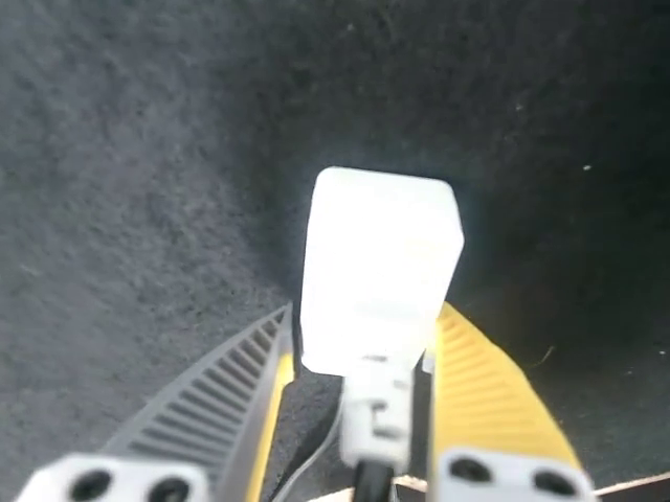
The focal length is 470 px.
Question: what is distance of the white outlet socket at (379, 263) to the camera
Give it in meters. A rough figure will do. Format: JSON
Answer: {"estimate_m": 0.10}

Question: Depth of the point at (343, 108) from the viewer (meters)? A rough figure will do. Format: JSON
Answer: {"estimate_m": 0.09}

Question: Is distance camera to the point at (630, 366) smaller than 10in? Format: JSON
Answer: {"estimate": true}

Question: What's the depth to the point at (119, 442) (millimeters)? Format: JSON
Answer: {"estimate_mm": 80}

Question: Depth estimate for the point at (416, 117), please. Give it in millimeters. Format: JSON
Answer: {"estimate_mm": 94}

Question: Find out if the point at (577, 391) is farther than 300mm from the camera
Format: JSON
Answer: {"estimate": false}

